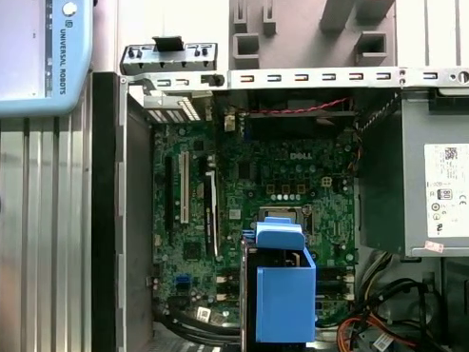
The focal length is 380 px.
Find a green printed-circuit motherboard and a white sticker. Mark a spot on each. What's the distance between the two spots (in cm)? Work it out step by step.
Green printed-circuit motherboard: at (222, 181), depth ≈ 42.1 cm
White sticker: at (452, 180), depth ≈ 31.0 cm
Offset in the image plane ≈ 20.0 cm
Depth offset = 42.1 − 31.0 = 11.1 cm
Distance = √(offset in the image plane² + depth offset²) = √(20.0² + 11.1²) = 22.9 cm
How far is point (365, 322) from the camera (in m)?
0.416
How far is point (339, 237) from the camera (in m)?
0.453
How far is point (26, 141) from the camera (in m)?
0.489
